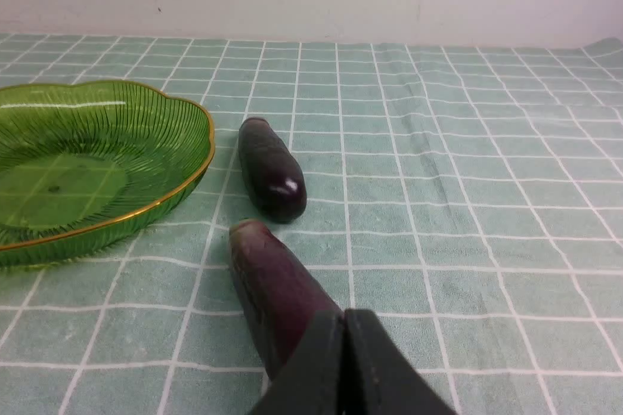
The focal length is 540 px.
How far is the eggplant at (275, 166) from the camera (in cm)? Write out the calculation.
Real size ≈ 4.1 cm
Opposite edges: (243, 179), (295, 160)
Size in pixels = √((295 - 243)² + (179 - 160)²) = 55 px
Distance from the camera = focal length × real size / size in pixels = 540 × 4.1 / 55 = 40.3 cm
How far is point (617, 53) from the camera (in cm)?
70.2
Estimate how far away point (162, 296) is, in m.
0.32
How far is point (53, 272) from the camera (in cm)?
33.6
